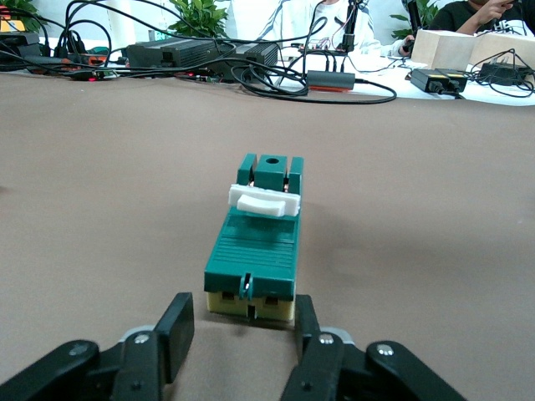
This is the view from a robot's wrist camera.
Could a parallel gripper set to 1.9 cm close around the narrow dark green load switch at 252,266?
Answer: No
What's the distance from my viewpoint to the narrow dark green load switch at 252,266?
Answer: Depth: 0.154 m.
